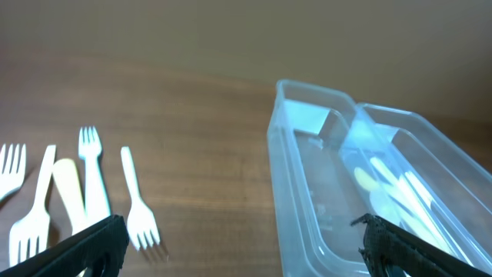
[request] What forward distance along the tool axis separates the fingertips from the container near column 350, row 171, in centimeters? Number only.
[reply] 27
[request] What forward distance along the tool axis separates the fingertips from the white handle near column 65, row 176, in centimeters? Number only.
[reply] 16
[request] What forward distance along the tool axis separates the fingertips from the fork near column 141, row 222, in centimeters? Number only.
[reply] 12
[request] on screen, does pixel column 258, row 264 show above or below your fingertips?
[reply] below
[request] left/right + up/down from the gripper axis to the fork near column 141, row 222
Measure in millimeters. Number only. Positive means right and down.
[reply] [-110, 121]
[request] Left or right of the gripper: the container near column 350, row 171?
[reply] right
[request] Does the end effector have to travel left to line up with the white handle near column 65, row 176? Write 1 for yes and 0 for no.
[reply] 1
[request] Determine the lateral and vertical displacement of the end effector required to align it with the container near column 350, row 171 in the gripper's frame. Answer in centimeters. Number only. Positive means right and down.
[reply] [17, 16]
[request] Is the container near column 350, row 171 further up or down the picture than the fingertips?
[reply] up
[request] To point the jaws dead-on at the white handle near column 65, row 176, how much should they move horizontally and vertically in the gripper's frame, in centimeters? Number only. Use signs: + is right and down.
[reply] [-20, 9]
